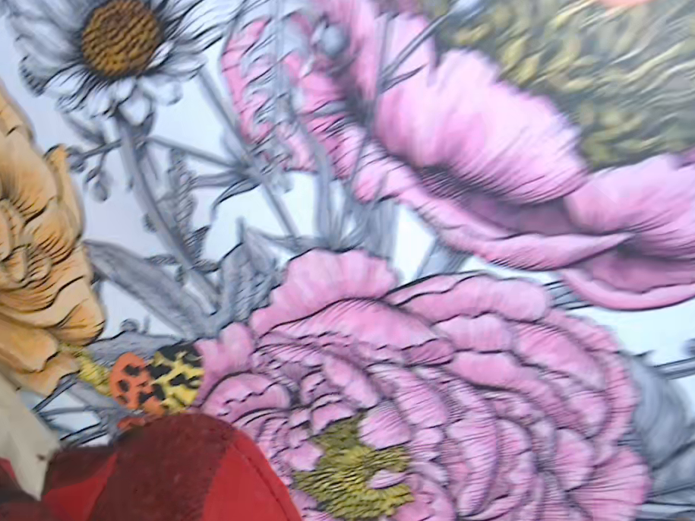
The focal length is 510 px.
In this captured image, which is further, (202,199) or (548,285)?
(548,285)

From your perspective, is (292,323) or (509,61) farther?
(292,323)

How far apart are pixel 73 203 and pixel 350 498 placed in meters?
0.310

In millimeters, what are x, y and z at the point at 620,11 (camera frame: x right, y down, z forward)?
(118, -107, 301)

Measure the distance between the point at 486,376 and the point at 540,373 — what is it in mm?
31

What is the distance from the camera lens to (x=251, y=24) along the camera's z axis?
0.945 feet

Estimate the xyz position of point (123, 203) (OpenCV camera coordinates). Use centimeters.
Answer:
(-15.0, -3.7, 32.2)

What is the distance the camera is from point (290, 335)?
36.6 centimetres

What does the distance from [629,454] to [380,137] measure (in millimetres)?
268

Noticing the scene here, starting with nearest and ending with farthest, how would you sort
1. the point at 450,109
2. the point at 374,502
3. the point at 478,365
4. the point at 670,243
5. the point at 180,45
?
1. the point at 180,45
2. the point at 450,109
3. the point at 670,243
4. the point at 478,365
5. the point at 374,502

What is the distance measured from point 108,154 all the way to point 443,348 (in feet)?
0.828

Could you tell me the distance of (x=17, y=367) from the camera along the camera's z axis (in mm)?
372

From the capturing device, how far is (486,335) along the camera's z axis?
371mm

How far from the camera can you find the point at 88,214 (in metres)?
0.324

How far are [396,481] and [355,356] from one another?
113 mm

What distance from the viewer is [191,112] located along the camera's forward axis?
0.303 metres

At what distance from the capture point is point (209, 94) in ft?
0.984

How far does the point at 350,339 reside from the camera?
369 millimetres

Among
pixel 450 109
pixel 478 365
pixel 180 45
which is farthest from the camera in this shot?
pixel 478 365

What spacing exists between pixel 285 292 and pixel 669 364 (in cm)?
23.4

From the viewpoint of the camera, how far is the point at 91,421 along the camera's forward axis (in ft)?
1.298

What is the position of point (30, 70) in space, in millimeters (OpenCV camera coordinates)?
(-194, -113, 286)
